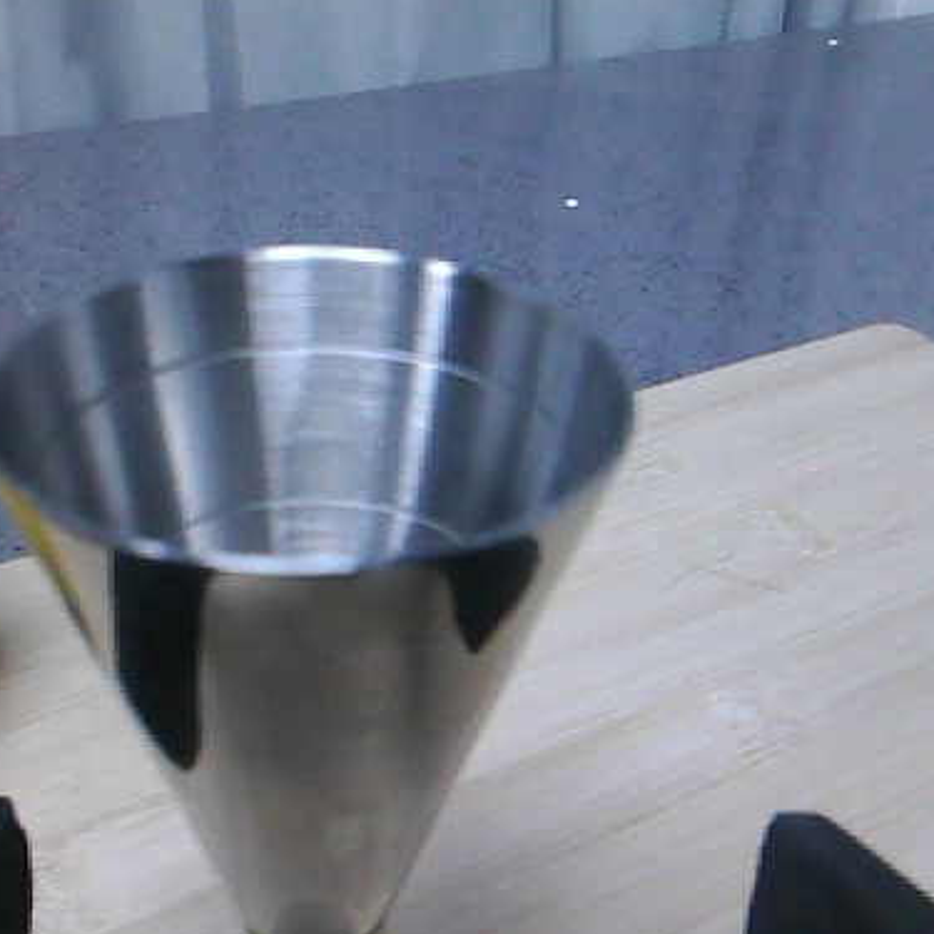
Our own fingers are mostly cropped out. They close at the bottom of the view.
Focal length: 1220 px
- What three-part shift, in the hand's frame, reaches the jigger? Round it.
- Left by 1 cm, up by 4 cm and forward by 0 cm
